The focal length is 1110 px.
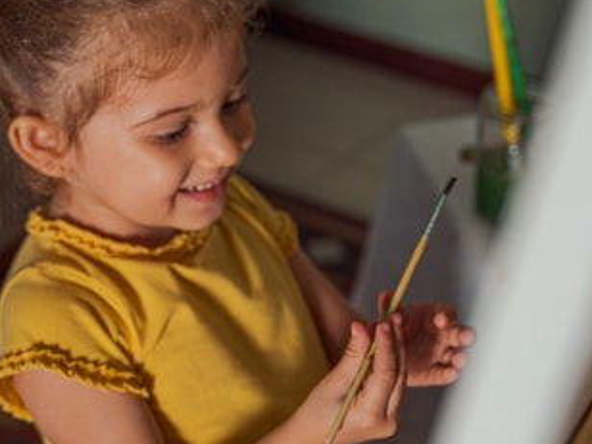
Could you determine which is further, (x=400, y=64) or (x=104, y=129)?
(x=400, y=64)

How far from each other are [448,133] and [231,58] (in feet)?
2.07

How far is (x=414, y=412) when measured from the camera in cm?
119

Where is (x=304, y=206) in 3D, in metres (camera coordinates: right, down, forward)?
(0.02, -0.03, 2.03)

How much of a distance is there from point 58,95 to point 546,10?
1.73m

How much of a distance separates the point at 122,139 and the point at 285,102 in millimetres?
1665

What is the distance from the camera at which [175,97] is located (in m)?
0.74

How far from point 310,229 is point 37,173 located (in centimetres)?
113

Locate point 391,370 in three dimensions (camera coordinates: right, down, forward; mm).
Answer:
(52, 81, 612)

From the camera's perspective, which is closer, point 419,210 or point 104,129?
point 104,129

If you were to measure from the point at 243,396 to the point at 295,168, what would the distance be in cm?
138

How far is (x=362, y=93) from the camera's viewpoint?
2.46 meters

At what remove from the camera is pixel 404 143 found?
1356 millimetres

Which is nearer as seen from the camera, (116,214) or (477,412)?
(477,412)

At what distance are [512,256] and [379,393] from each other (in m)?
0.33

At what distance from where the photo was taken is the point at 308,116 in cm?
235

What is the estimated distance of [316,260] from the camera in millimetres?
1889

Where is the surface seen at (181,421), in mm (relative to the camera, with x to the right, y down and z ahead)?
(-80, 139, 779)

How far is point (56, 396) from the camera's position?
71 cm

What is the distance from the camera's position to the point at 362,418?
2.04 ft

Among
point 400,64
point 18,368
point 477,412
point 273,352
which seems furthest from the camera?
point 400,64

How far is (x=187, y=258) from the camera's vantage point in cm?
81

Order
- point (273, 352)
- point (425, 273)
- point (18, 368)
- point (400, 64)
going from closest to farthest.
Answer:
point (18, 368) → point (273, 352) → point (425, 273) → point (400, 64)
